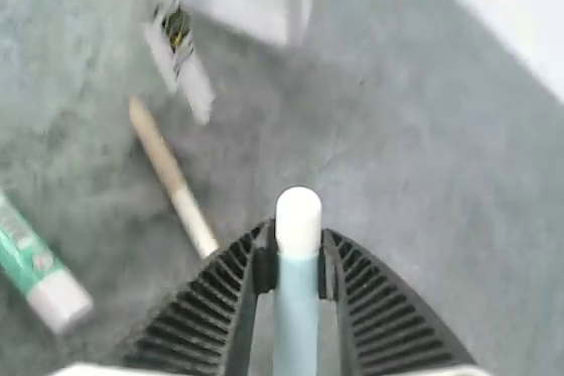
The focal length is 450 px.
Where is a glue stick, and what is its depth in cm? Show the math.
Pixel: (296, 335)
Opposite edges: (275, 293), (317, 293)
Span in pixels = 317 - 275 = 42 px
Real span ~ 1.2 cm
Distance = focal length * real span / span in pixels = 450 * 1.2 / 42 = 12.9 cm
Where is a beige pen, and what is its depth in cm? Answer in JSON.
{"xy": [166, 167], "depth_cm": 26.7}
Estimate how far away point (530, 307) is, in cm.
30.6
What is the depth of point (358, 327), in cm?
9.2
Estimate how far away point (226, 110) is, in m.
0.300
